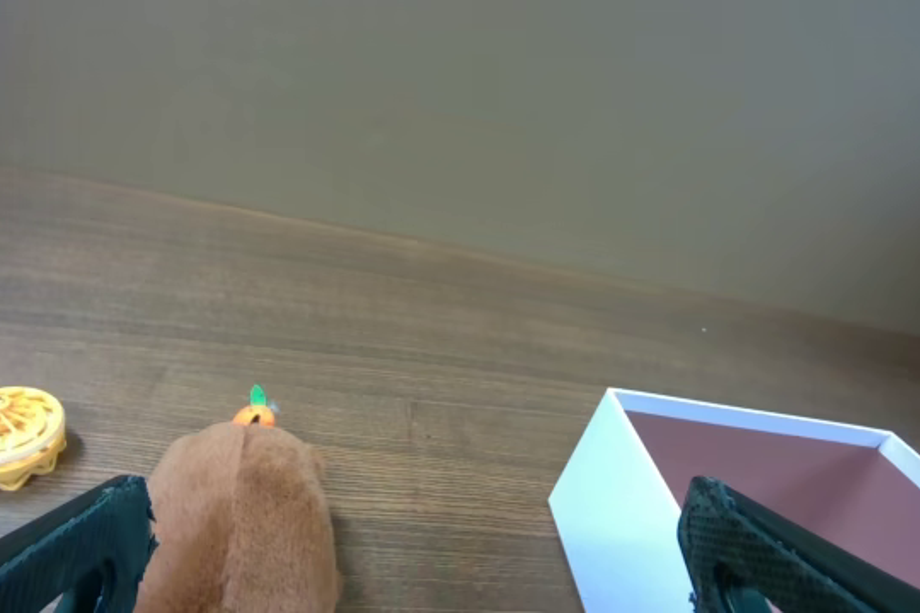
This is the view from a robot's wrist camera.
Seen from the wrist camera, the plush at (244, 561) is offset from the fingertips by 0.057 m left.
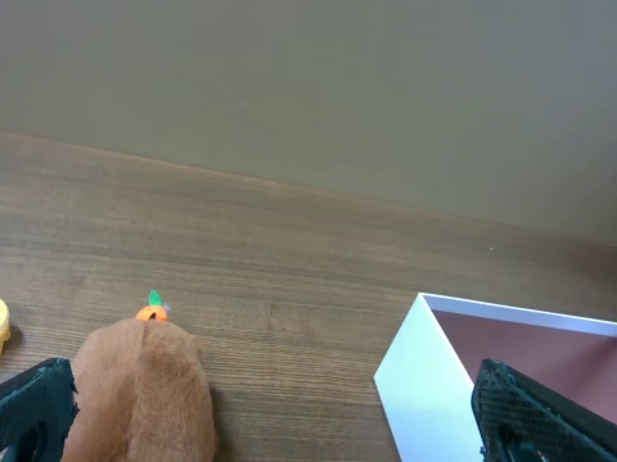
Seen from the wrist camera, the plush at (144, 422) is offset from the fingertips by 0.057 m left.
